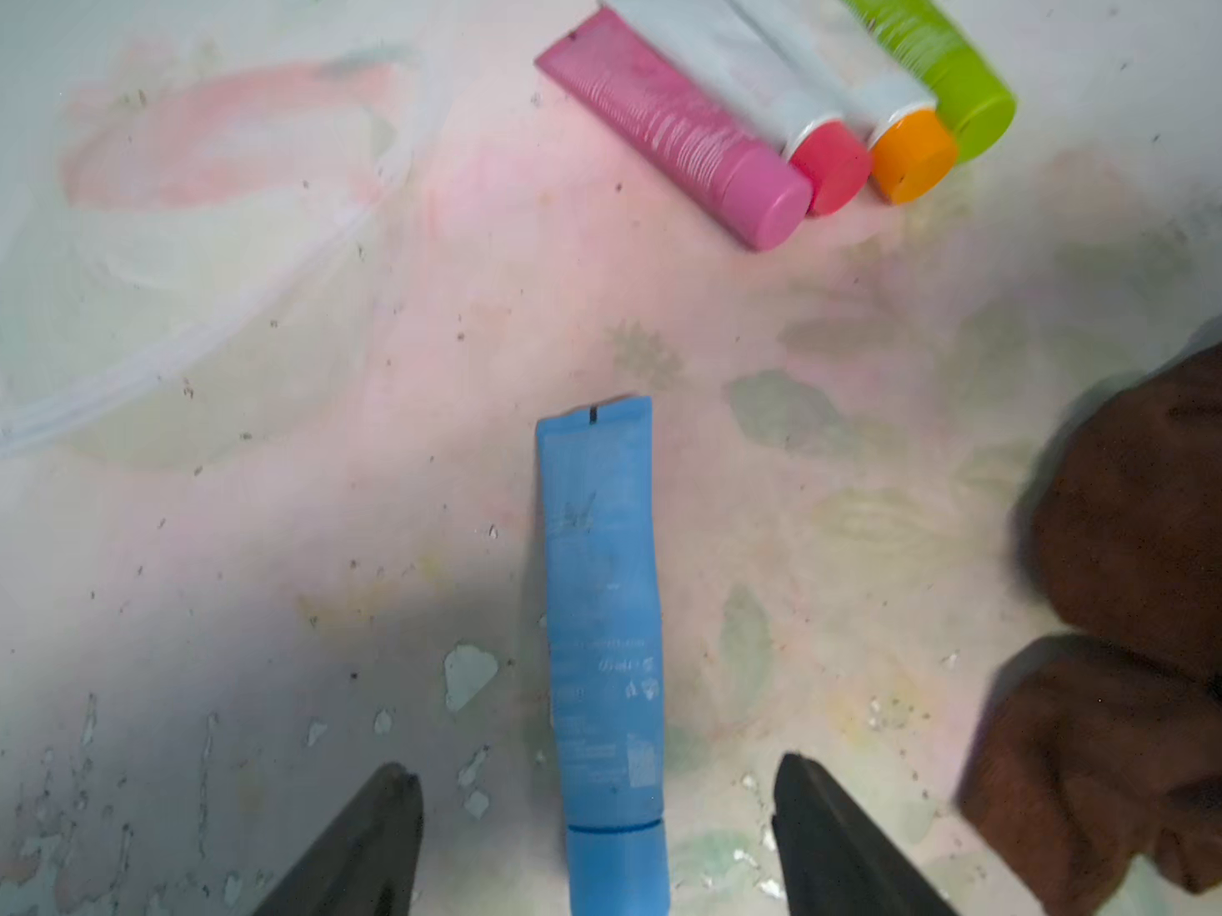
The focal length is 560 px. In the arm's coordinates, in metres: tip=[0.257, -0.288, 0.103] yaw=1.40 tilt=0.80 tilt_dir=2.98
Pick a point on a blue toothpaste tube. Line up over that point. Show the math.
Blue toothpaste tube: at (602, 609)
Where the gripper would land: (604, 710)
Gap right in the image ≈ 0.000 m
Gap up in the image ≈ 0.026 m
Image right, in the arm's axes = (cos(yaw), sin(yaw)) = (cos(1.40), sin(1.40)) = (0.170, 0.985)
Image up, in the arm's axes = (-sin(yaw), cos(yaw)) = (-0.985, 0.170)
Move = gap right * image right + gap up * image up = 0.000 * (0.170, 0.985) + 0.026 * (-0.985, 0.170) = (-0.026, 0.004) m
Target = tip + move = (0.257, -0.288) + (-0.026, 0.004) = (0.231, -0.284) m
Distance to move = sqrt((-0.026)^2 + 0.004^2) = 0.026 m
Already lined up (within 0.02 m)? 0.026 >= 0.02, so no
